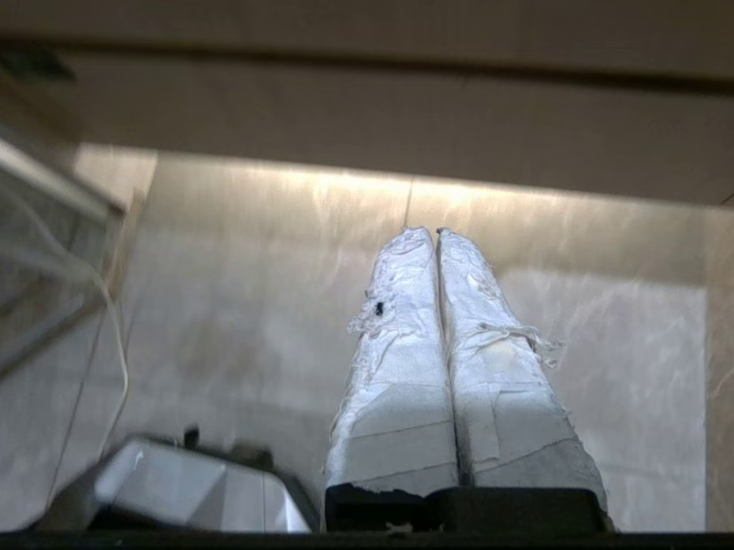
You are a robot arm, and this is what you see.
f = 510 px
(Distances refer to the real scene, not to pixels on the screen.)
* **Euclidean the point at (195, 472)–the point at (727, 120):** 0.742 meters
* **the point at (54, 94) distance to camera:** 0.706 meters
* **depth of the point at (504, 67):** 0.489 meters
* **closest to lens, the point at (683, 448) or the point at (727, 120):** the point at (727, 120)
